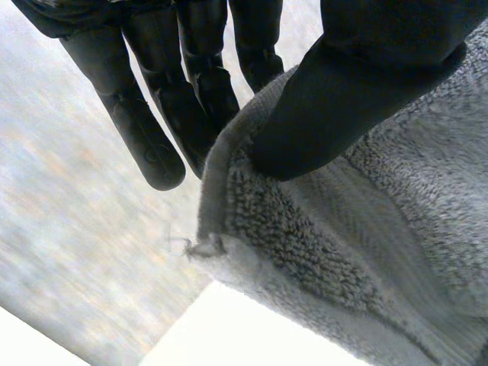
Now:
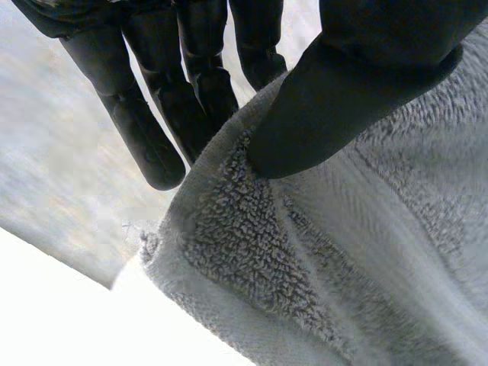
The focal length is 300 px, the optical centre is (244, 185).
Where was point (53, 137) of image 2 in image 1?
[81, 226]
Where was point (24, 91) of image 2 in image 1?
[59, 184]
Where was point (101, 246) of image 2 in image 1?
[121, 337]
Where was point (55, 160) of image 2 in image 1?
[81, 248]
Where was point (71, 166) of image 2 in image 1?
[96, 253]
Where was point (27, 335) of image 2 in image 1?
out of view
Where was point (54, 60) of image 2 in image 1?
[88, 155]
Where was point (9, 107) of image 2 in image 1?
[44, 200]
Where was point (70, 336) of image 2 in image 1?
out of view
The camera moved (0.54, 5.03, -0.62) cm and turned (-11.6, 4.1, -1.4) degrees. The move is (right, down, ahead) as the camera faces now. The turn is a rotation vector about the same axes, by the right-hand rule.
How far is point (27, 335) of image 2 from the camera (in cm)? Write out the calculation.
Same point in image 1: out of view, so can't triangulate
Depth ≈ 45.2 cm
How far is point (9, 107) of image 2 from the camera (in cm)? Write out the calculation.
Same point in image 1: (44, 200)
Lens distortion: small
With the camera's turn undone = (44, 200) rotated by (11.6, -4.1, 1.4) degrees = (9, 133)
Shift in y = 133 - 107 = 26 px
Pixels from centre = 133 - 185 = -52 px
Depth = (focal length * move down - pixels from centre * move ahead) / shift = (300 * 5.03 - (-52) * (-0.62)) / 26 = (1509 - 32.24) / 26 = 1476.76 / 26 = 56.8 cm
